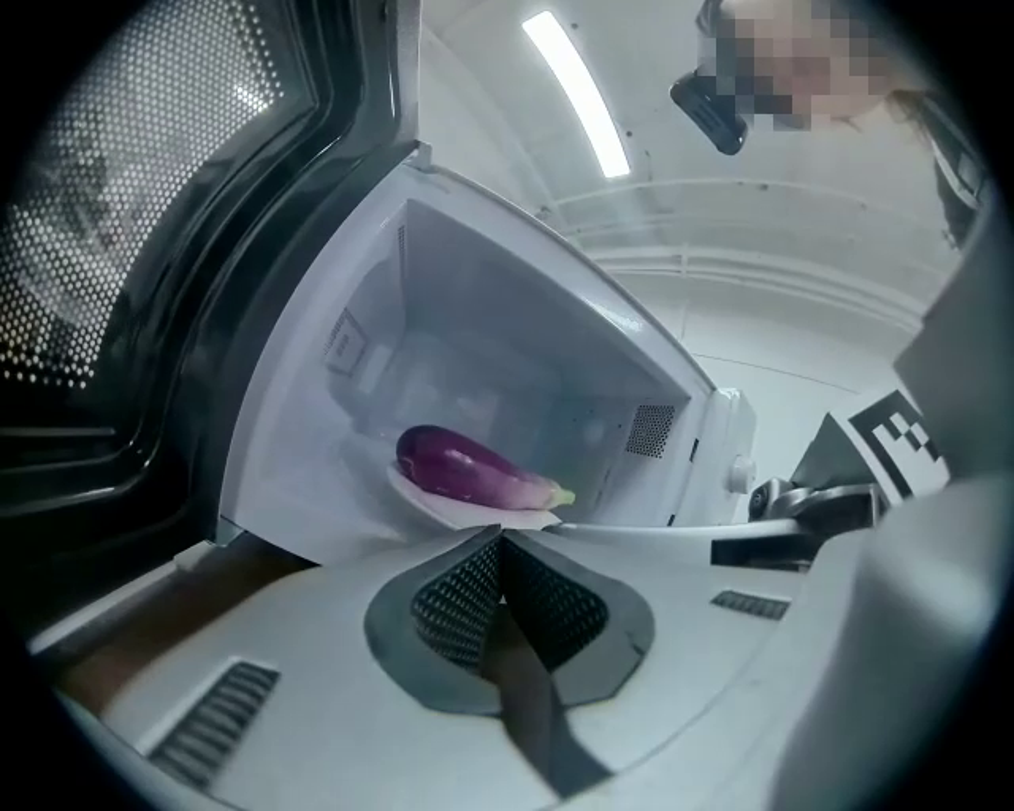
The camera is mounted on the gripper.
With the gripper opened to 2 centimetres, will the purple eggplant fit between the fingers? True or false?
false
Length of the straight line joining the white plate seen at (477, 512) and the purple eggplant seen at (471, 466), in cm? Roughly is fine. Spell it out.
three centimetres
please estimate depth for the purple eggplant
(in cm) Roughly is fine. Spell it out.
fifteen centimetres
